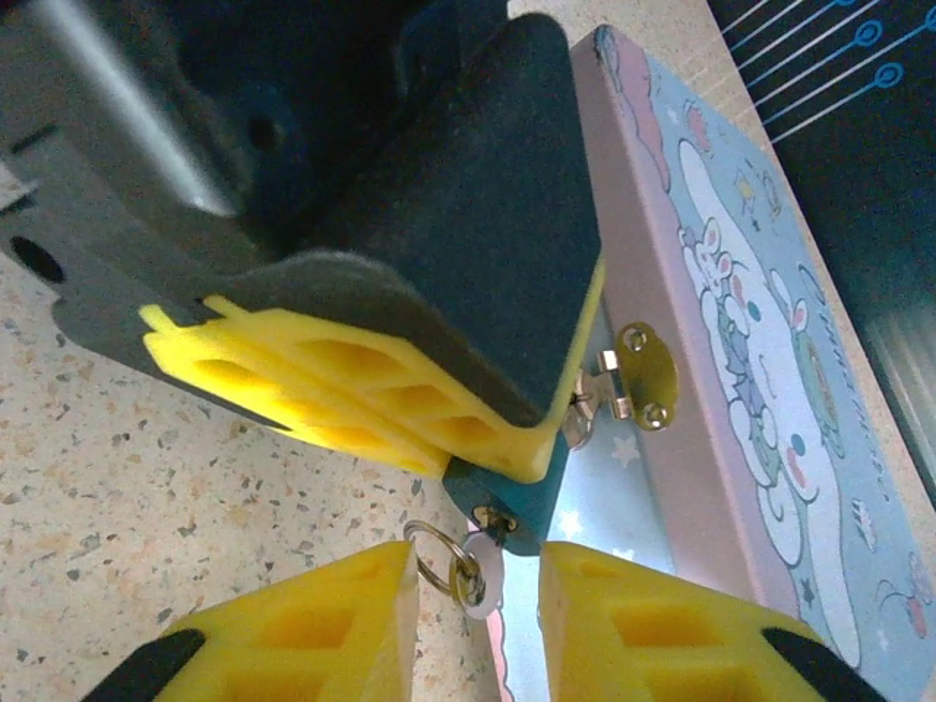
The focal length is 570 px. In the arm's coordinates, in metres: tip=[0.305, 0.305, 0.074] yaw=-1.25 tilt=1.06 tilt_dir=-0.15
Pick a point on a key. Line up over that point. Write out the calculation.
Key: at (483, 563)
Spot straight below the gripper: (471, 570)
Error right in the picture ≈ 0.003 m
Error up in the picture ≈ 0.001 m
Picture right, in the arm's axes = (cos(yaw), sin(yaw)) = (cos(-1.25), sin(-1.25)) = (0.315, -0.949)
Picture up, in the arm's axes = (-sin(yaw), cos(yaw)) = (0.949, 0.315)
Move = error right × picture right + error up × picture up = 0.003 × (0.315, -0.949) + 0.001 × (0.949, 0.315) = (0.002, -0.003) m
Target = tip + move = (0.305, 0.305) + (0.002, -0.003) = (0.307, 0.302) m
Distance to move = √(0.002² + (-0.003)²) = 0.004 m
Lined up before moving (within 0.02 m)? 0.004 < 0.02, so yes
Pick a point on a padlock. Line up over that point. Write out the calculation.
Padlock: at (519, 497)
Spot straight below the gripper: (471, 570)
Error right in the picture ≈ 0.005 m
Error up in the picture ≈ 0.011 m
Picture right, in the arm's axes = (cos(yaw), sin(yaw)) = (cos(-1.25), sin(-1.25)) = (0.315, -0.949)
Picture up, in the arm's axes = (-sin(yaw), cos(yaw)) = (0.949, 0.315)
Move = error right × picture right + error up × picture up = 0.005 × (0.315, -0.949) + 0.011 × (0.949, 0.315) = (0.012, -0.001) m
Target = tip + move = (0.305, 0.305) + (0.012, -0.001) = (0.317, 0.304) m
Distance to move = √(0.012² + (-0.001)²) = 0.012 m
Lined up before moving (within 0.02 m)? 0.012 < 0.02, so yes
